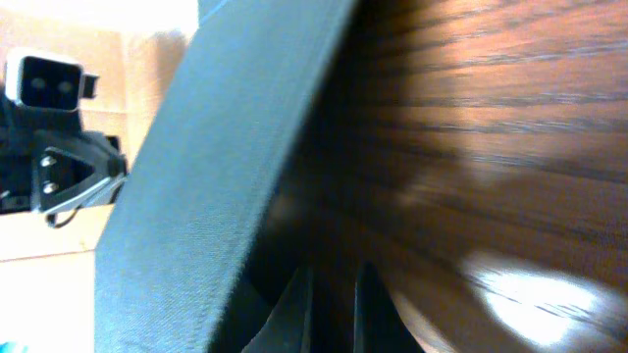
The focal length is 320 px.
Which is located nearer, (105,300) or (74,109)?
(105,300)

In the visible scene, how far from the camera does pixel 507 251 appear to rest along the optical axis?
0.225 feet

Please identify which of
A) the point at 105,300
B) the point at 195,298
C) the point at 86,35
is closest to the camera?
the point at 195,298

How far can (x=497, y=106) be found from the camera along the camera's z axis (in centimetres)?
6.7

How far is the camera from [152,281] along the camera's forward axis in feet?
0.379

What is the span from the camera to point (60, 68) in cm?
25.4

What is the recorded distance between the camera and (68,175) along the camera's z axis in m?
0.251

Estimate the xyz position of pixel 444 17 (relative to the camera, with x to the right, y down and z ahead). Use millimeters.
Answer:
(32, -38, 76)

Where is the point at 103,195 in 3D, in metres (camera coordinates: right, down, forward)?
(-0.167, 0.017, 0.254)

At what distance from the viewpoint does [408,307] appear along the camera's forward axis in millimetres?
93

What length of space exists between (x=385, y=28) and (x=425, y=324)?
84 millimetres

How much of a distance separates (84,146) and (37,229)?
2.540ft

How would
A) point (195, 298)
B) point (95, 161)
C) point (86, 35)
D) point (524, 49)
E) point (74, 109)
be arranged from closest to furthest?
point (524, 49) < point (195, 298) < point (95, 161) < point (74, 109) < point (86, 35)

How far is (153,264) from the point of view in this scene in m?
0.123

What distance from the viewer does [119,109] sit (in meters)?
0.863

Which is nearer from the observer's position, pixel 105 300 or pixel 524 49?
pixel 524 49

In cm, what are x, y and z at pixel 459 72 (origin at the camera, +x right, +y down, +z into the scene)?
(3.5, -2.4, 7.4)

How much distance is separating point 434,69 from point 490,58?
0.045ft

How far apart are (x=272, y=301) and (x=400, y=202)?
0.349 ft

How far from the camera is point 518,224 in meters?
0.066

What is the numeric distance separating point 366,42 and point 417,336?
0.089 metres

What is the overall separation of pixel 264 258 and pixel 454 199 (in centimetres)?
12.2

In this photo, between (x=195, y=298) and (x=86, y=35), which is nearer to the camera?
(x=195, y=298)
